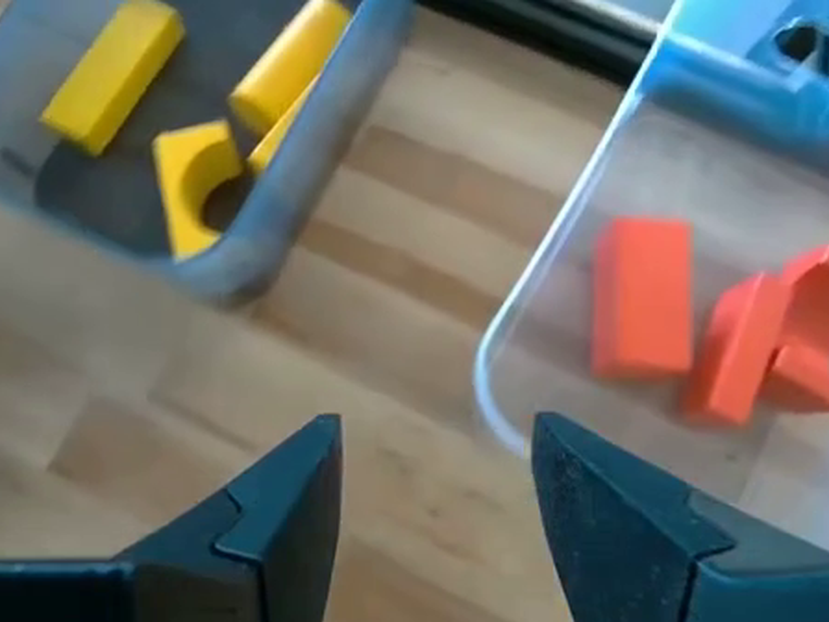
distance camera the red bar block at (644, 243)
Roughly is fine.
24 cm
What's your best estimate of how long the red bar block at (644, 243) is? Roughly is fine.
6 cm
